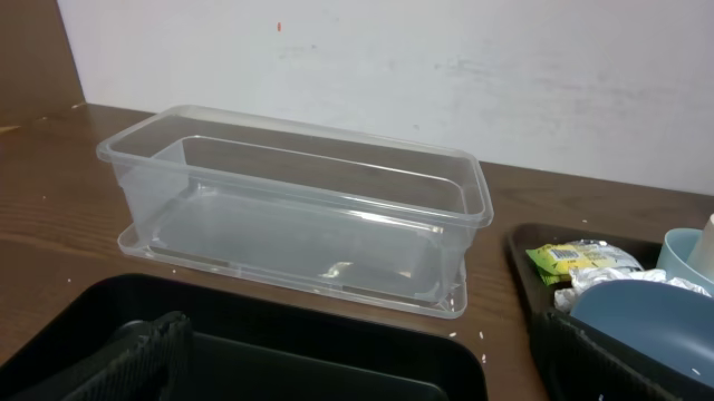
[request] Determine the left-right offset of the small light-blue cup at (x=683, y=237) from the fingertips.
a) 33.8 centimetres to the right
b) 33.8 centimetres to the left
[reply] a
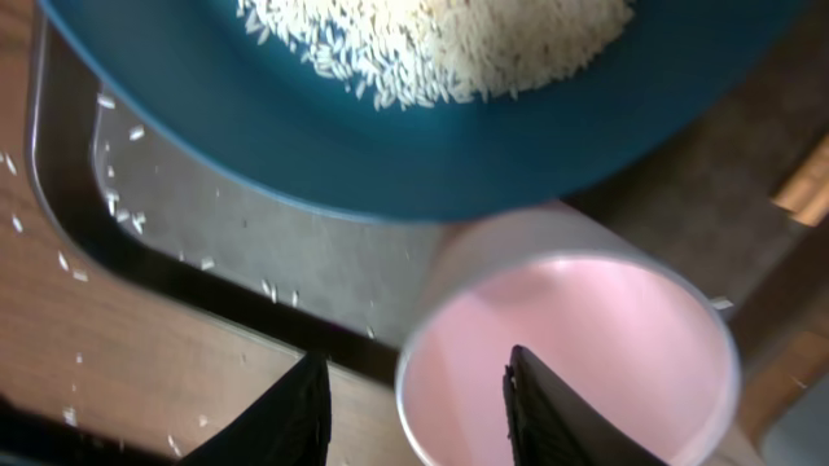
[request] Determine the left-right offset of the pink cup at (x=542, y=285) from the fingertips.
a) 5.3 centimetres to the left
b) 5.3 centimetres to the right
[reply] b
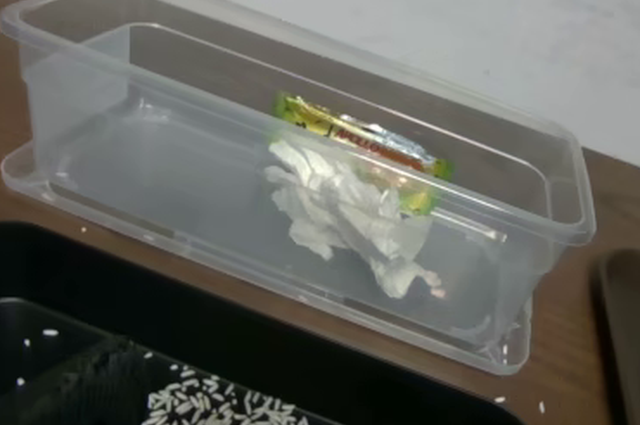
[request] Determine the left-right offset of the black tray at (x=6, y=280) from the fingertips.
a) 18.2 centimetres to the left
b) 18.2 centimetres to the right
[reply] a
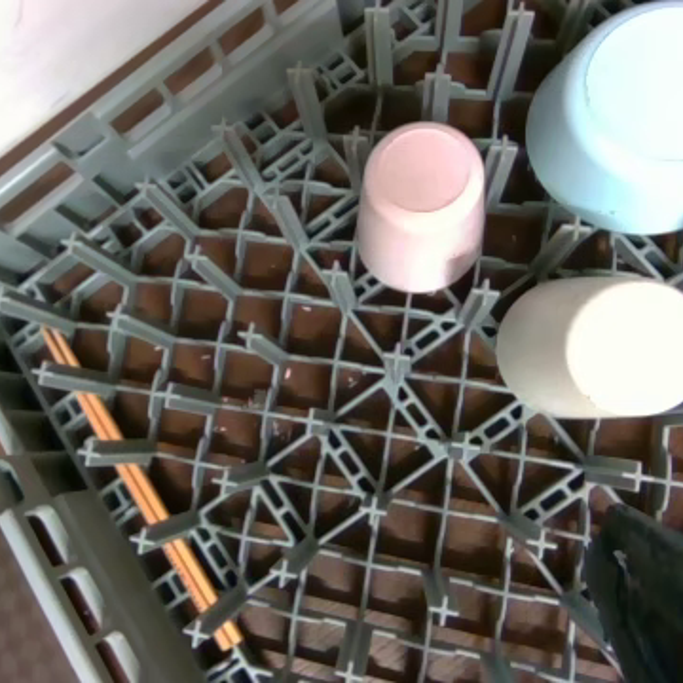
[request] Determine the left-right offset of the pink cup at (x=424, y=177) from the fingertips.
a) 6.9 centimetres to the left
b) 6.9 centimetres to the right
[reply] b
